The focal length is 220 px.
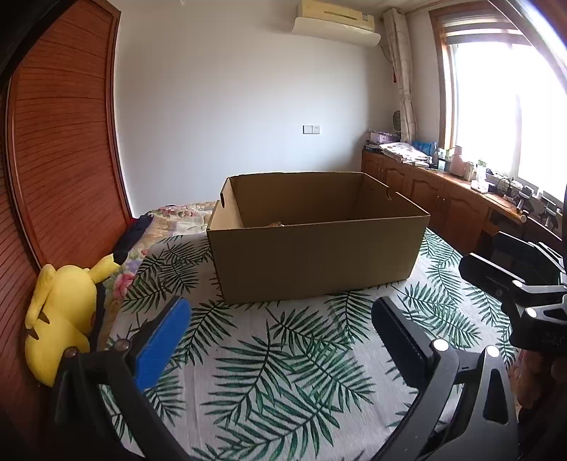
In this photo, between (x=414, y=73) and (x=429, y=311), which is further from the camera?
(x=414, y=73)

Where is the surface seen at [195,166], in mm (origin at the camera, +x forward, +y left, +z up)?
(1887, 824, 659)

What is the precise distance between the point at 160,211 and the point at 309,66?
182.4 cm

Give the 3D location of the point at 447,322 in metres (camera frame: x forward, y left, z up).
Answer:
(0.233, -0.244, -0.128)

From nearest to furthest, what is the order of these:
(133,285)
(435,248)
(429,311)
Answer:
(429,311)
(133,285)
(435,248)

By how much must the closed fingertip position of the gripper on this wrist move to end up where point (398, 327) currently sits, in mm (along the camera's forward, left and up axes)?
(-50, -51, -5)

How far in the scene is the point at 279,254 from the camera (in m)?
0.26

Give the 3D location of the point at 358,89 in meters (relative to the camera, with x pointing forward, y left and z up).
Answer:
(1.781, -0.789, 1.515)

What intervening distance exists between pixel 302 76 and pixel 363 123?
0.81 meters

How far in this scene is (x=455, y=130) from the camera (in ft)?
4.32

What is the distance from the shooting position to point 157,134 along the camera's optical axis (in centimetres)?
164.0

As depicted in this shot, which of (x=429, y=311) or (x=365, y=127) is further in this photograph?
(x=365, y=127)

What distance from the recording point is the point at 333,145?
6.750 feet

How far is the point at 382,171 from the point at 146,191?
92.28 inches

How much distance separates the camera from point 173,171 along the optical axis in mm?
1853

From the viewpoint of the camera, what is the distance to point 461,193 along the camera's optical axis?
101.9cm

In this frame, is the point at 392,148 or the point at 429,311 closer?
the point at 429,311

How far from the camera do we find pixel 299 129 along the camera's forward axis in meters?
1.92

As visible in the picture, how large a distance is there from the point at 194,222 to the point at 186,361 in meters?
0.98

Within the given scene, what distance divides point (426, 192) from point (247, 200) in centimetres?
148.5

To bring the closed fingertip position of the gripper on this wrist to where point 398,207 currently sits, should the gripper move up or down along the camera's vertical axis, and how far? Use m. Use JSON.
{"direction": "up", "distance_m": 0.083}

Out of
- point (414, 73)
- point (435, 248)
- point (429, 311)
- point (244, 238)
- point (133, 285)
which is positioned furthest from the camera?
point (414, 73)

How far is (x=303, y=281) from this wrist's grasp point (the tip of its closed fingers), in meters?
0.16

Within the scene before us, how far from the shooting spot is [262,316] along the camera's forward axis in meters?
0.28

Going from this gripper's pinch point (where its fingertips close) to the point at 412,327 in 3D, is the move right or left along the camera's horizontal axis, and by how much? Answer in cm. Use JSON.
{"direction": "right", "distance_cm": 5.7}

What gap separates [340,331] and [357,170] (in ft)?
7.50

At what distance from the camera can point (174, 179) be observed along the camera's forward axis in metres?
1.90
